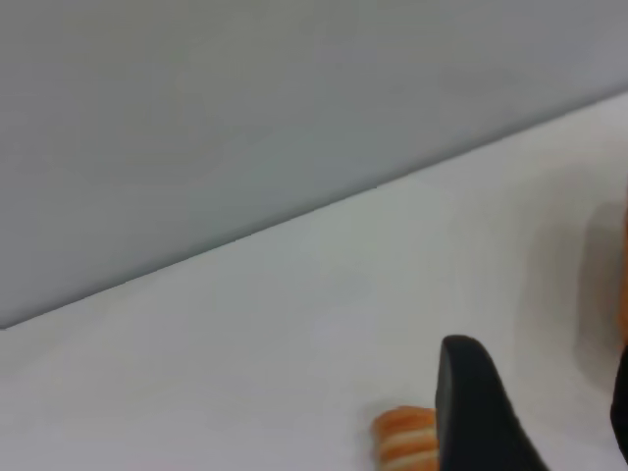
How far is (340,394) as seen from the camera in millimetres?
515

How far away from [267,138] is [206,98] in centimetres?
8.2

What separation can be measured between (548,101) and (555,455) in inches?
14.85

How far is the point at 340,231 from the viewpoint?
0.617m

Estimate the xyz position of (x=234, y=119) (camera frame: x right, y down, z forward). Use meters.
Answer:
(-0.072, -0.103, 0.499)

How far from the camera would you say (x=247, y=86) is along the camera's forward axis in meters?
0.472

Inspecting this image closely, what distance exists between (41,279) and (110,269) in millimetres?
61

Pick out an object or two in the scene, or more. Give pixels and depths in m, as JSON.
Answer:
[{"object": "bread", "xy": [401, 437], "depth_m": 0.458}]

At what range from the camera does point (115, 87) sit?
423 millimetres

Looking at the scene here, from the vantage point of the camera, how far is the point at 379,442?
0.469m

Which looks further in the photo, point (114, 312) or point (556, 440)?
point (114, 312)

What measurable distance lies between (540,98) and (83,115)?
0.463 m

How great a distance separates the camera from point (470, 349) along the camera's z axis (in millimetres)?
116

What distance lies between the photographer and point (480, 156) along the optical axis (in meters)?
0.663

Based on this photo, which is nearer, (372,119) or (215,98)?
(215,98)

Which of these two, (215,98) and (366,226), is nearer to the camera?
(215,98)

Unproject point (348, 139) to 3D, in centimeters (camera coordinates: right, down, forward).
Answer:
(2.7, -9.9, 58.0)

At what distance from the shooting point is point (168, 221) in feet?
1.870
